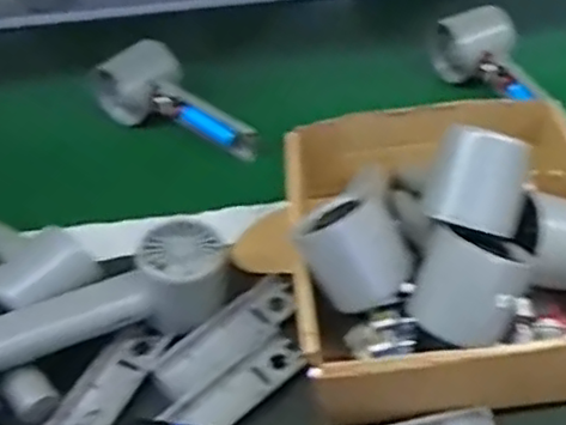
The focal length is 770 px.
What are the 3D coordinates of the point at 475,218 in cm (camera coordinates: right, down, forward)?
(11.1, 0.4, 43.4)

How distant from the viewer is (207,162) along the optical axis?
1.04 meters

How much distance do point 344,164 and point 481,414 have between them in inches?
7.90

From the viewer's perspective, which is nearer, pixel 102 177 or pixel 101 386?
pixel 101 386

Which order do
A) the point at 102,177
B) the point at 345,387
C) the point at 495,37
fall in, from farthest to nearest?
the point at 102,177 → the point at 495,37 → the point at 345,387

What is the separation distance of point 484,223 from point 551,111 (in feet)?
0.45

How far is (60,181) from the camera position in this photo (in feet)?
3.27

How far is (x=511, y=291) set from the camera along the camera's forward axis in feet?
1.35

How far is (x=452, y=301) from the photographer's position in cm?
41.3

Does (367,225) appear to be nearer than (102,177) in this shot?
Yes

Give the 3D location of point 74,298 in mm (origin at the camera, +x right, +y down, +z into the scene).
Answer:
(-126, 52, 489)

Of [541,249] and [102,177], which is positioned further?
[102,177]

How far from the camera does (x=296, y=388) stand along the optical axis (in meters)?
0.48

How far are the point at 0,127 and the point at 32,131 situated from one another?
0.04 metres

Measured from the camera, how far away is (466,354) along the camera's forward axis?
0.41 metres

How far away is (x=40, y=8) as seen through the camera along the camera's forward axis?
0.80 meters

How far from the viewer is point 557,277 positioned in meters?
0.43

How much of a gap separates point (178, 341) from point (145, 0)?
430mm

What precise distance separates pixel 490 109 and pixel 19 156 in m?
0.61

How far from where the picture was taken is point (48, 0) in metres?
0.80

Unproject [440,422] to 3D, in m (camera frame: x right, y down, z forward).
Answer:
(0.093, 0.123, 0.449)

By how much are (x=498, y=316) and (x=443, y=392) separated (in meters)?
0.06

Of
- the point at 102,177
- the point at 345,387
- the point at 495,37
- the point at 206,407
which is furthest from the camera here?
the point at 102,177
